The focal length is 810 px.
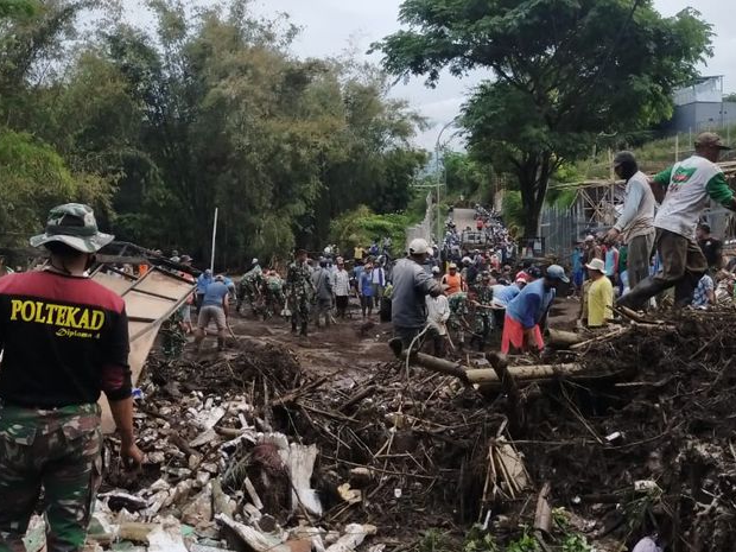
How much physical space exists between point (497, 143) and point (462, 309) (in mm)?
13362

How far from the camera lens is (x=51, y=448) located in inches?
128

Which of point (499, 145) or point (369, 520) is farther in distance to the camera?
point (499, 145)

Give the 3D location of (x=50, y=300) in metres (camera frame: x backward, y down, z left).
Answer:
(-3.23, 0.10, 1.26)

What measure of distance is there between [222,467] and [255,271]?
14.1 metres

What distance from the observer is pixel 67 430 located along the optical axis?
3276 mm

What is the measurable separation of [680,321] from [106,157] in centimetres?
2381

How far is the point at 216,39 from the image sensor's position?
28.2 metres

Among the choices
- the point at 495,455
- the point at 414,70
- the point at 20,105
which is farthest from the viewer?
the point at 414,70

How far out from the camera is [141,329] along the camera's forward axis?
739 cm

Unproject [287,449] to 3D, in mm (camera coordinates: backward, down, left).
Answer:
(-6519, 1391, 643)

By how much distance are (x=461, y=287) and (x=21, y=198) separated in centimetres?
958

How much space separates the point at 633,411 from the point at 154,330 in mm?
4236

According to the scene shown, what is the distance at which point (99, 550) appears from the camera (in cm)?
453

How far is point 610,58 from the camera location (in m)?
24.8

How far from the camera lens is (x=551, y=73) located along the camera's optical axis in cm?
2585

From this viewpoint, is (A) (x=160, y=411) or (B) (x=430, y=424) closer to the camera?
(B) (x=430, y=424)

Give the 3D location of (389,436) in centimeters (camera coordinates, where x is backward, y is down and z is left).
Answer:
(-636, 126, -17)

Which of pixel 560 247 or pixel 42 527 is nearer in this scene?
pixel 42 527

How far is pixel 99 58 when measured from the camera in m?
25.9

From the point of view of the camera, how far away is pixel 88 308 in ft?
10.8

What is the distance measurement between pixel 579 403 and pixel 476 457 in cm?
89

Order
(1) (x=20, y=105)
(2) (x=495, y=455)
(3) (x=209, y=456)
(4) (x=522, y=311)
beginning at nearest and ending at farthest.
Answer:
1. (2) (x=495, y=455)
2. (3) (x=209, y=456)
3. (4) (x=522, y=311)
4. (1) (x=20, y=105)
